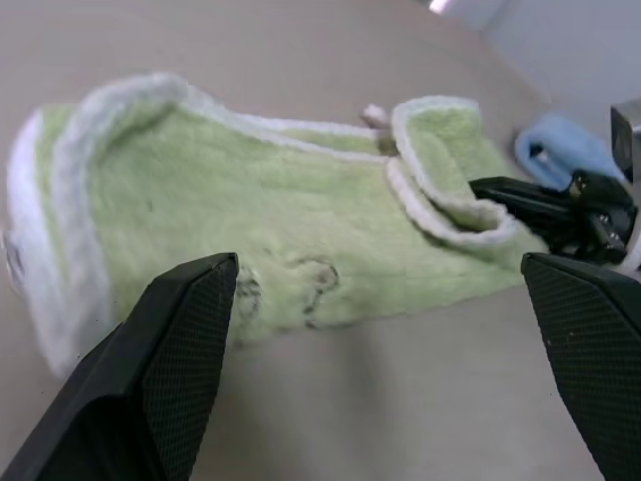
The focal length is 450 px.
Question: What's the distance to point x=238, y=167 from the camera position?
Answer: Approx. 0.204 metres

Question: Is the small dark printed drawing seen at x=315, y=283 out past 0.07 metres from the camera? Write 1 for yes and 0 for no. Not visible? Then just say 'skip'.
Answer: 1

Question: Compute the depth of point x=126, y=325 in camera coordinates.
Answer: Approx. 0.068 metres

